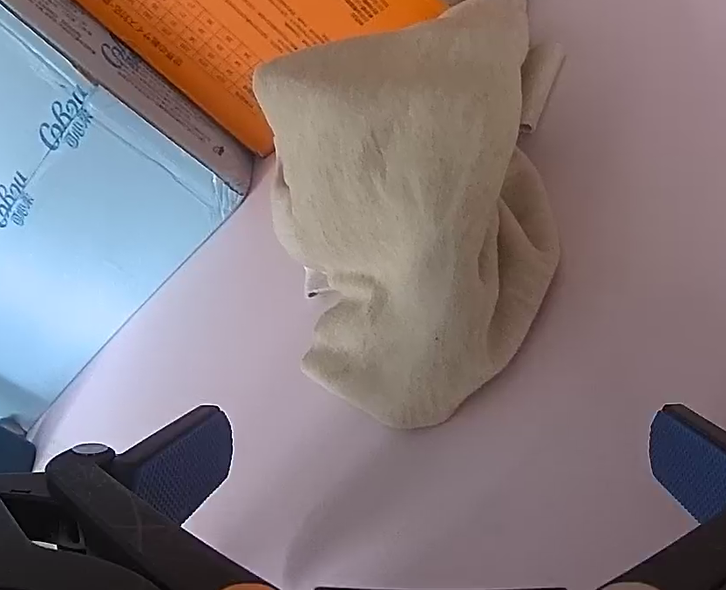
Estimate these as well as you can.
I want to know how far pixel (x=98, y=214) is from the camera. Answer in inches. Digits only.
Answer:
18.7
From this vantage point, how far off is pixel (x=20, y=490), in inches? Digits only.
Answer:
3.3
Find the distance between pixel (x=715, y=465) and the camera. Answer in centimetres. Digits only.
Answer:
9.5
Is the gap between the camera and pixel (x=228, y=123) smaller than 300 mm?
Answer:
no
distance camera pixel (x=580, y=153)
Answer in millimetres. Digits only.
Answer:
255
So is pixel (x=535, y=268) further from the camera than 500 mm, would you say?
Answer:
no
